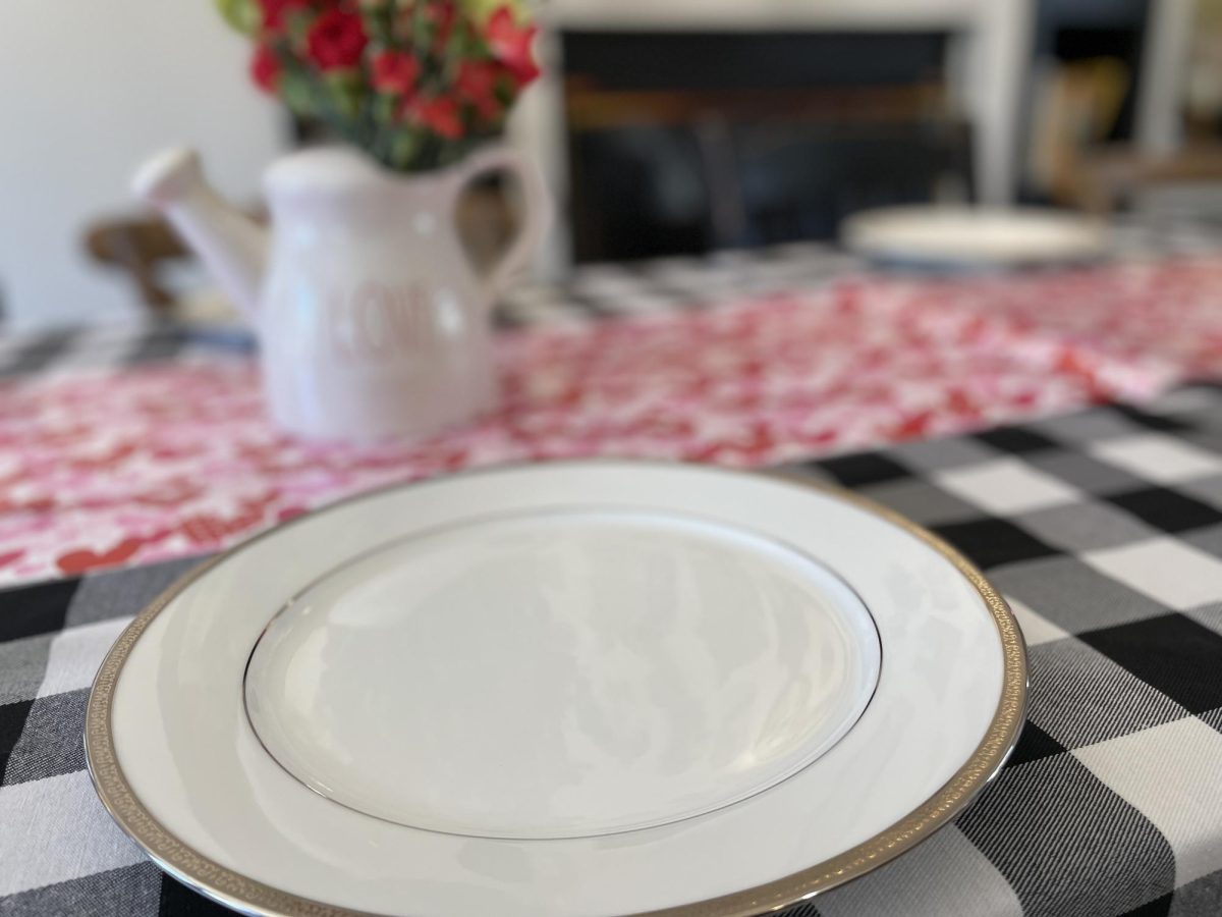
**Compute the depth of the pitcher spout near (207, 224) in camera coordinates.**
72 centimeters

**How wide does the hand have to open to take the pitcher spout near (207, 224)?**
3 centimeters

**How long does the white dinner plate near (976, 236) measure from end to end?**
23 centimeters

